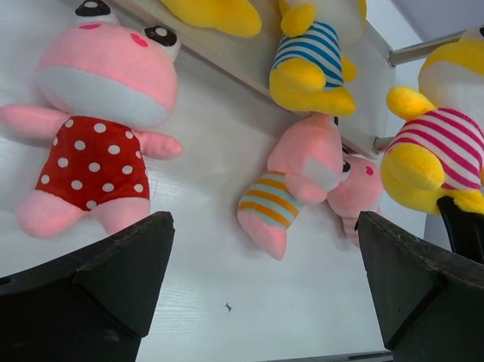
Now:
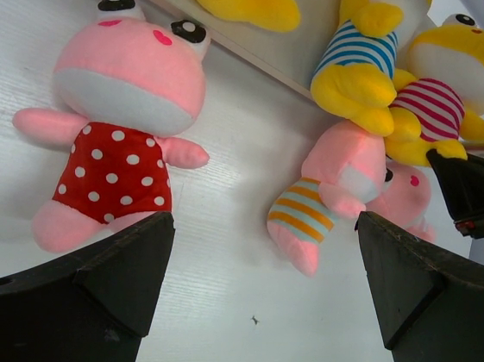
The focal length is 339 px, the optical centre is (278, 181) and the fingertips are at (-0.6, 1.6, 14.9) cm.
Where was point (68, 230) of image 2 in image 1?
[52, 217]
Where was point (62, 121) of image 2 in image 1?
[44, 116]
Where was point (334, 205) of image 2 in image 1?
[299, 194]
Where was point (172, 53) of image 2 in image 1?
[149, 54]
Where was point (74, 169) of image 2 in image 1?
[57, 160]
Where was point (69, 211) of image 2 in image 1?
[53, 199]
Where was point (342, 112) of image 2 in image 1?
[299, 108]
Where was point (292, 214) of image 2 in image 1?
[261, 203]
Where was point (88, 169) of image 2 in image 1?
[71, 159]
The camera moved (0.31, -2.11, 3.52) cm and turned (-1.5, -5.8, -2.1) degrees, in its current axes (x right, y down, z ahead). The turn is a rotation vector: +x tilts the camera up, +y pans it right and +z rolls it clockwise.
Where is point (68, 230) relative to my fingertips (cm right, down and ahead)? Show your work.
In image 1: (52, 217)
Lens distortion: small
Corrected for the turn = (52, 217) rotated by (1.5, 5.8, 2.1) degrees = (98, 199)
Shift in y = 199 - 230 = -31 px
Pixels from centre = 199 - 181 = 18 px
Depth = (focal length × move down - pixels from centre × move ahead) / shift = (339 × (-2.11) - 18 × 3.52) / (-31) = (-715.29 - 63.36) / (-31) = -778.65 / (-31) = 25.1 cm
Right of the camera ≈ -15.8 cm
Down from the camera ≈ 3.7 cm
From the fingertips = (right, down, depth) - fingertips = (-15.8, 3.7, 25.1) - (-0.6, 1.6, 14.9) = (-15.2, 2.1, 10.2) cm
Between the fingers? no
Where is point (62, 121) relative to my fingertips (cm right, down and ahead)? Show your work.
In image 1: (44, 116)
Lens distortion: small
Corrected for the turn = (44, 116) rotated by (1.5, 5.8, 2.1) degrees = (93, 104)
Shift in x = 93 - 62 = 31 px
Pixels from centre = 93 - 278 = -185 px
Depth = (focal length × move right - pixels from centre × move ahead) / shift = (339 × 0.31 - (-185) × 3.52) / 31 = (105.09 - (-651.2)) / 31 = 756.29 / 31 = 24.4 cm
Right of the camera ≈ -15.8 cm
Down from the camera ≈ -4.3 cm
From the fingertips = (right, down, depth) - fingertips = (-15.8, -4.3, 24.4) - (-0.6, 1.6, 14.9) = (-15.2, -5.9, 9.5) cm
Between the fingers? no
